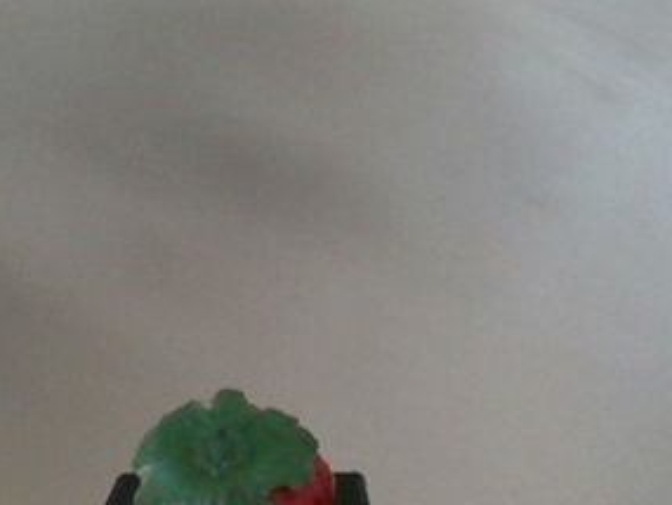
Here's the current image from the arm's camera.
> Depth to the strawberry seen at [229, 501], please. Answer in mm. Just the number.
139
> Quick one: depth of pixel [376, 199]? Answer in mm. Just the number.
368
> In this picture, how far from the camera is pixel [609, 399]? Answer in mm. Just the number.
374
> Please tell me the depth of pixel [583, 194] as seen from the camera. Answer in mm. Just the number.
358
> What's the distance from my viewpoint to pixel [286, 303]? Answer in mm. Just the number.
382
> How far into the scene is pixel [383, 503], counting from the camera? Answer in mm. Just the number.
396
